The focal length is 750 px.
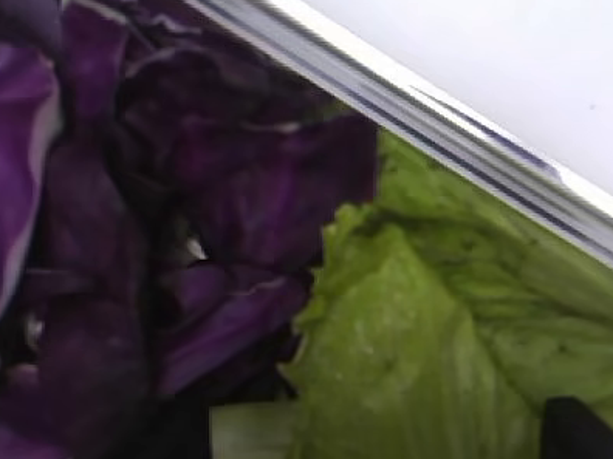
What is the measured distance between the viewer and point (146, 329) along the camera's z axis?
136mm

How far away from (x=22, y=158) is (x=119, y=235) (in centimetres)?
2.3

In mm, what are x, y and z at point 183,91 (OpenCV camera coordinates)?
(-22, -24, 137)

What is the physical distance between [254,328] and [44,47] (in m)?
0.068

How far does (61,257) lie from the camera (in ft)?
0.472

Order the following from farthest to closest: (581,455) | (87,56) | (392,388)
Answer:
(87,56) → (392,388) → (581,455)

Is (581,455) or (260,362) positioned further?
(260,362)

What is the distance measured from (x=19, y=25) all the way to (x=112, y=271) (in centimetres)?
5.3

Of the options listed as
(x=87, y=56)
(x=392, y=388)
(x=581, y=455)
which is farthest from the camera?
(x=87, y=56)

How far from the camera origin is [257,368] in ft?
0.490

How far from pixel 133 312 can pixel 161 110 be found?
0.038 metres

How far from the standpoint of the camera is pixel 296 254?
0.455ft

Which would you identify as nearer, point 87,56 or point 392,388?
point 392,388

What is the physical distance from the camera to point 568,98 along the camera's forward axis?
147mm

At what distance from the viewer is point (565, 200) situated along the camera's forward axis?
13.2 centimetres

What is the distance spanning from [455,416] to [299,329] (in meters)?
0.030

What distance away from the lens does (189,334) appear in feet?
0.448

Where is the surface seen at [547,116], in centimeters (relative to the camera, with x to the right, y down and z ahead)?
(4.8, -2.3, 14.8)

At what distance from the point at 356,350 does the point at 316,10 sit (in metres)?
0.072

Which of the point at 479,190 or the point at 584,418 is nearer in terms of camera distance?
the point at 584,418

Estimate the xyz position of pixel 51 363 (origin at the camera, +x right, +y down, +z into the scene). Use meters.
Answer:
(-0.045, 0.024, 0.140)

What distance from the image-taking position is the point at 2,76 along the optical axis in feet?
0.483

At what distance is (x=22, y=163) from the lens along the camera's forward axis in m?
0.143
